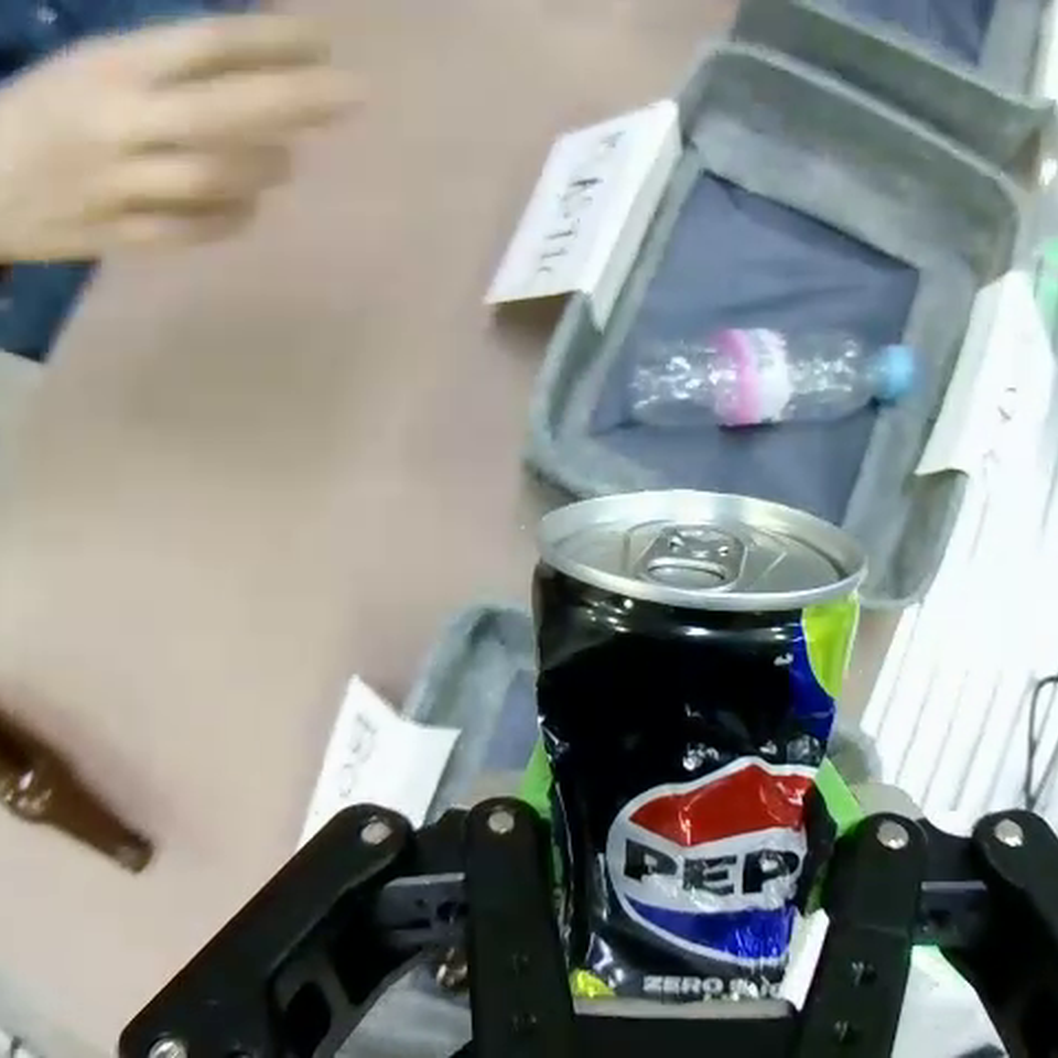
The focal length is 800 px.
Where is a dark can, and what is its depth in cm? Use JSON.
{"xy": [684, 706], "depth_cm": 11.1}
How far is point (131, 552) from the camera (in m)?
0.445
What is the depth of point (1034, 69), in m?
0.456
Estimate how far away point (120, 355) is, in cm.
46.0
